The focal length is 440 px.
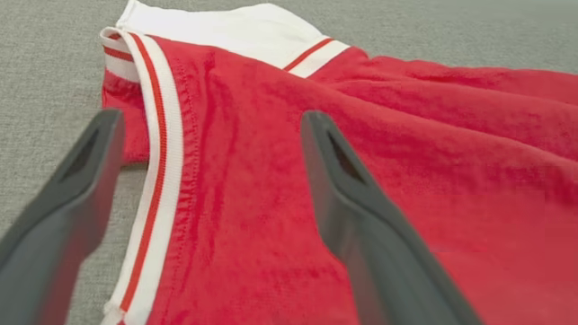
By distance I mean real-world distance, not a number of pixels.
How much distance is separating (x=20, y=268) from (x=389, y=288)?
5.6 centimetres

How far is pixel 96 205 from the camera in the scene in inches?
3.11

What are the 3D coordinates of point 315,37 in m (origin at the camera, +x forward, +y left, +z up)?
(0.273, -0.017, 0.078)

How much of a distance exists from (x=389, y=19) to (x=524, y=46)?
0.102 meters

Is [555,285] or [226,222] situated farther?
[555,285]

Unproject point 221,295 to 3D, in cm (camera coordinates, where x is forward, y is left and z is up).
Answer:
(16.1, 2.4, -4.7)

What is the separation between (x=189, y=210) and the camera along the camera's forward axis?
0.569 feet

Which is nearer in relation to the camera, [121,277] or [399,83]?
[121,277]

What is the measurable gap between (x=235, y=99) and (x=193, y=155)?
0.035 m

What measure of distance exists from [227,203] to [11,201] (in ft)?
0.301

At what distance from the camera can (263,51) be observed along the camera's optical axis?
0.260 meters

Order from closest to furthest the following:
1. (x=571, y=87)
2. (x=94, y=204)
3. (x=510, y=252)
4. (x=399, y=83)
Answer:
(x=94, y=204) < (x=510, y=252) < (x=399, y=83) < (x=571, y=87)

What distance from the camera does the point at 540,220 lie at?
0.225 metres

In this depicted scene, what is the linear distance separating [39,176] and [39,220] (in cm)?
13.0

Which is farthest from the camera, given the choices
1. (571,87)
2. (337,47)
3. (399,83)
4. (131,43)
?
(571,87)

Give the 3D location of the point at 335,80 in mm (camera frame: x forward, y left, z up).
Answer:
(249, -25, 46)

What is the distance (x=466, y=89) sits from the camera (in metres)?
0.246

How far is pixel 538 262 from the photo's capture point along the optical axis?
211 millimetres

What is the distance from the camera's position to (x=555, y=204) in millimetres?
229

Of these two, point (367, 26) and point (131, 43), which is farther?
point (367, 26)

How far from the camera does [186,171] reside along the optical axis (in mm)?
177

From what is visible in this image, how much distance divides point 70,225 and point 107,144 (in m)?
0.021

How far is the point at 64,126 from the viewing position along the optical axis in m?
0.200
